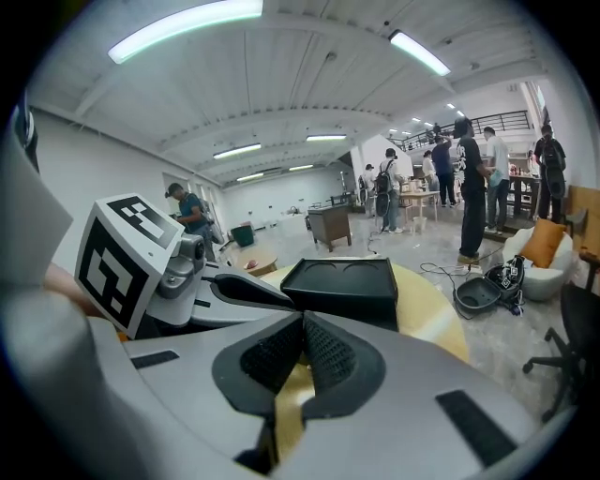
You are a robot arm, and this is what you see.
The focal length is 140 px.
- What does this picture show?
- It shows a wide-angle view from a gripper over a round table in a bright, white-walled workspace with several people in the background.
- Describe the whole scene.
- A gripper with grey jaws and black textured pads reaches over a round, light yellow table that holds a black box-like object. Behind it is a large white room with strip lights on the ceiling, where several people stand around, many of them near tables on the right. A white armchair with an orange cushion and a black office chair are also on the right.
- distance camera pixel (322,247)
A rough figure will do. Reply in plain English.
- About 2.9 metres.
- Give me the depth of the dark box near (349,280). A rough figure will do. Reply in plain English.
- Somewhere near 0.3 metres.
- If I'm looking through this camera, how far away is pixel (377,260)? A rough figure will do. Reply in plain English.
- Maybe 0.4 metres.
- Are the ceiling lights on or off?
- The ceiling lights are on.
